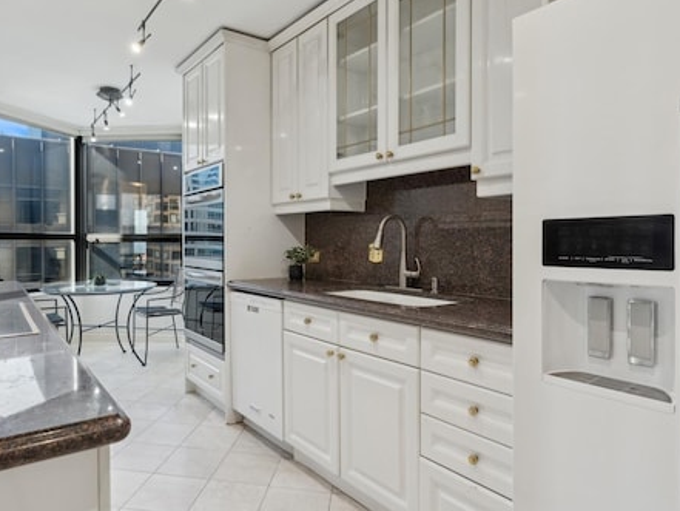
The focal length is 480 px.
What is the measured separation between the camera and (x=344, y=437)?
2.14 metres

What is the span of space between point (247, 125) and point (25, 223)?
128 inches

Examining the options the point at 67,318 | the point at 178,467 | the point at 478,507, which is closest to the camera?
the point at 478,507

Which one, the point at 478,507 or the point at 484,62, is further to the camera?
the point at 484,62

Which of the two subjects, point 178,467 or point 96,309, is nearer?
point 178,467

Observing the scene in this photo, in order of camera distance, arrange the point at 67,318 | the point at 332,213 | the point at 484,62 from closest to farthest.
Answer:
the point at 484,62
the point at 332,213
the point at 67,318

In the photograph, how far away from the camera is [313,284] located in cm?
287

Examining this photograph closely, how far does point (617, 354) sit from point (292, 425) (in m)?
1.66

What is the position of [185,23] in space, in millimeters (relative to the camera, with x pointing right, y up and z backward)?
(-967, 1447, -2853)

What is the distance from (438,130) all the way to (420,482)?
4.67 feet

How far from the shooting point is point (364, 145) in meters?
2.51

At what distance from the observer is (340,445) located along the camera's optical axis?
2.17 m

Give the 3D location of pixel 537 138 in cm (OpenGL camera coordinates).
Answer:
(51, 31, -131)

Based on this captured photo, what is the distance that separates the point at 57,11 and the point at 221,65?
39.1 inches

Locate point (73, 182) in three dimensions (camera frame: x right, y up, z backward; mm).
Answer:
(-3037, 826, -5067)

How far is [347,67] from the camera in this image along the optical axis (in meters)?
2.62

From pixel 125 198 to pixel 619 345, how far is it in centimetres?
526

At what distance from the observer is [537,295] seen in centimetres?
132

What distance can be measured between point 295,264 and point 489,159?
156 cm

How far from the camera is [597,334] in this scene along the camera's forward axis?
1273mm

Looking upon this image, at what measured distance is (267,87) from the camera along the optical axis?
3132 millimetres

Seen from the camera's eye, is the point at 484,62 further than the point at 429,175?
No

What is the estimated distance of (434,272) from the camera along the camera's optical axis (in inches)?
99.5
